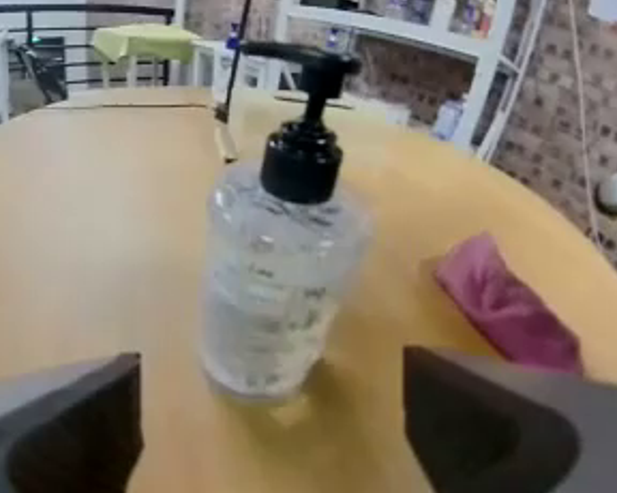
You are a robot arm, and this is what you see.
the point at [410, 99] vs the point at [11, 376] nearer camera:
The point at [11, 376]
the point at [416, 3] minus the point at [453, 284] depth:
891 mm
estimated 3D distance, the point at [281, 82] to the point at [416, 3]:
750 mm
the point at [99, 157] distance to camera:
323 mm
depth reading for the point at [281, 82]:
1500 mm
